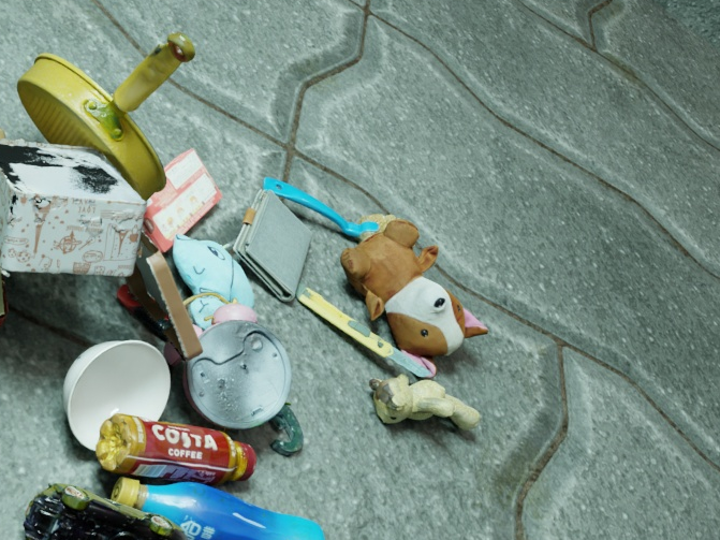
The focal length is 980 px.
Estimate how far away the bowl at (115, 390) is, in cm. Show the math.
Edges: (94, 345), (94, 450)
True span ~ 10.6 cm
Span in the image = 450 - 345 = 105 px
Depth = focal length * true span / span in the image = 980 * 10.6 / 105 = 98.9 cm
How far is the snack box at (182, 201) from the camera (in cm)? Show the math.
Edges: (144, 233), (207, 170)
True span ~ 11.1 cm
Span in the image = sqrt((207 - 144)**2 + (233 - 170)**2) = 89 px
Depth = focal length * true span / span in the image = 980 * 11.1 / 89 = 122.2 cm
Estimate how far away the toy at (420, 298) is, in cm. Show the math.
Edges: (367, 216), (451, 353)
True span ~ 21.0 cm
Span in the image = sqrt((451 - 367)**2 + (353 - 216)**2) = 161 px
Depth = focal length * true span / span in the image = 980 * 21.0 / 161 = 127.8 cm
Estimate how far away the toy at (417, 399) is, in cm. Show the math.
Edges: (373, 403), (479, 412)
True span ~ 13.2 cm
Span in the image = sqrt((479 - 373)**2 + (412 - 403)**2) = 106 px
Depth = focal length * true span / span in the image = 980 * 13.2 / 106 = 122.0 cm
